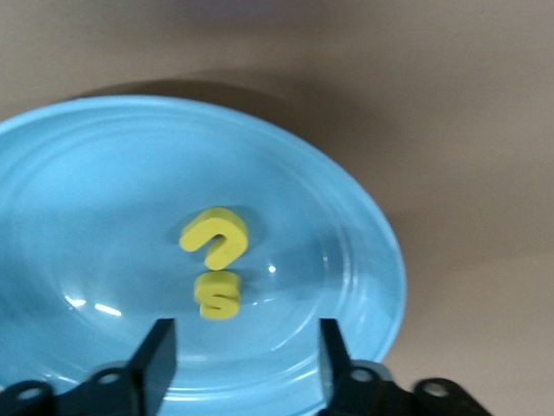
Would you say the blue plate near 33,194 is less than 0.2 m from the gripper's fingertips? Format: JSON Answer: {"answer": true}
